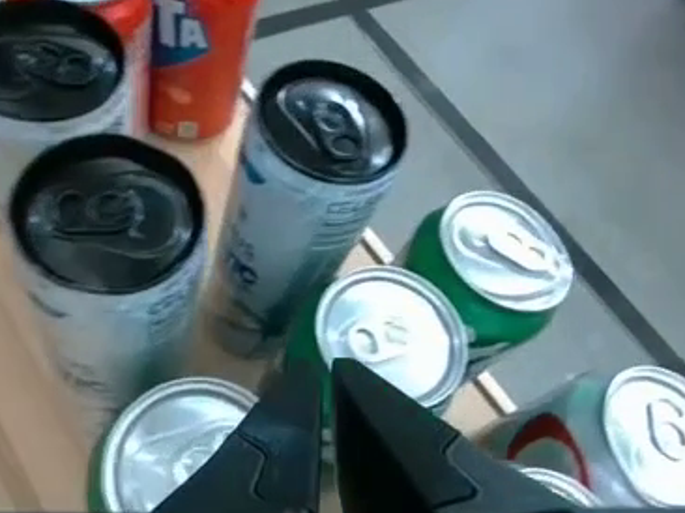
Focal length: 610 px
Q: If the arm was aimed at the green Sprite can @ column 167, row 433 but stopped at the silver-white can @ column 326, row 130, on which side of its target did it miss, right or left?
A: right
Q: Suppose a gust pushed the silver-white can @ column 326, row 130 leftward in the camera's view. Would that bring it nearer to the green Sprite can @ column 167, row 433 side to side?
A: yes
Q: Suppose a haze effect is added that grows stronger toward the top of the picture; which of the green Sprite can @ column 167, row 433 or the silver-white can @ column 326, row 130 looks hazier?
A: the silver-white can
